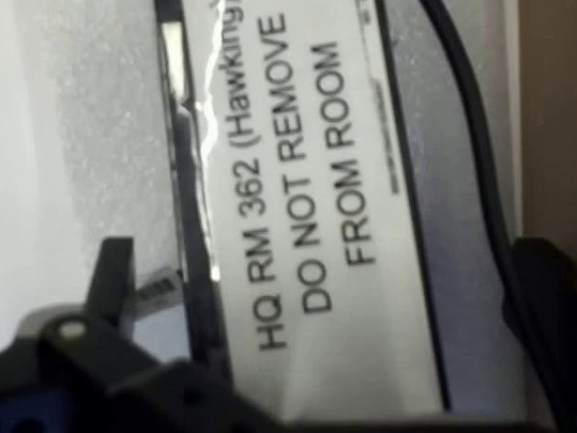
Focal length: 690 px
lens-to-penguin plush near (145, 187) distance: Not in the image.
